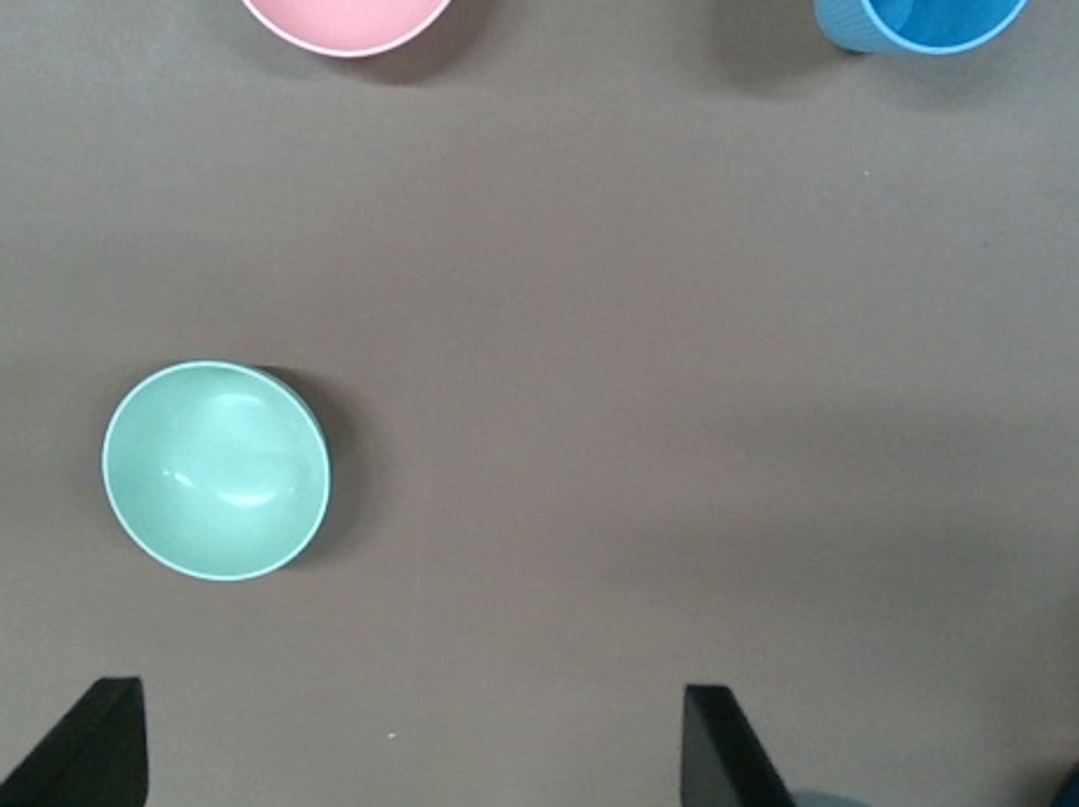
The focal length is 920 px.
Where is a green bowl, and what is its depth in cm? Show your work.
Position in the image: (218, 461)
Edge pixels: (102, 470), (329, 470)
Size in pixels = 329 - 102 = 227 px
True size: about 13.3 cm
Distance = focal length * true size / size in pixels = 920 * 13.3 / 227 = 53.9 cm
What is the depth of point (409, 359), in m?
0.57
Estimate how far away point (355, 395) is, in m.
0.57
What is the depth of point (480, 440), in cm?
57.5
